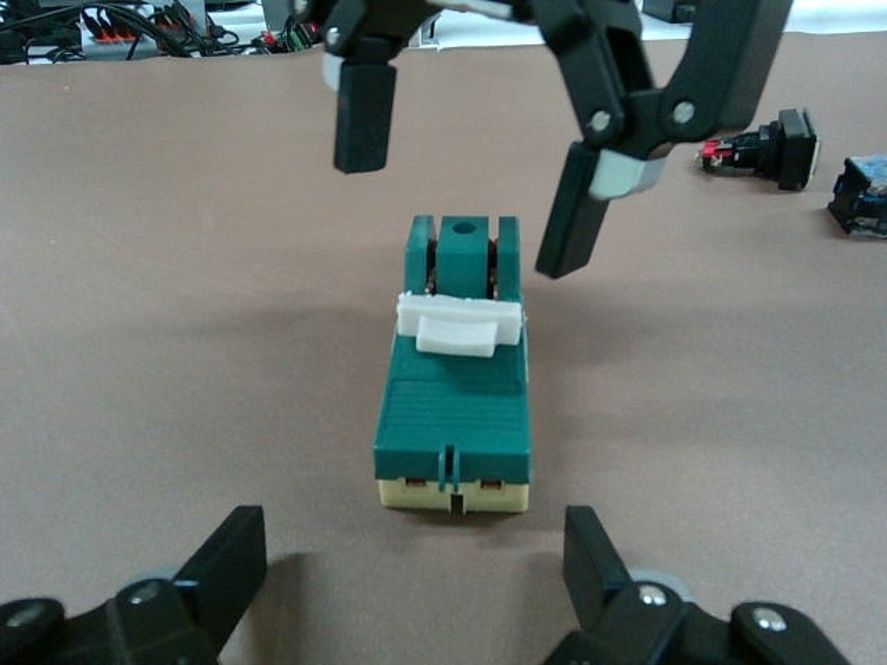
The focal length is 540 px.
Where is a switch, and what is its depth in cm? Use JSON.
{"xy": [456, 402], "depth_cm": 15.9}
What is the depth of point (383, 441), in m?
0.150
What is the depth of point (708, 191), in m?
0.329
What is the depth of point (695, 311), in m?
0.238
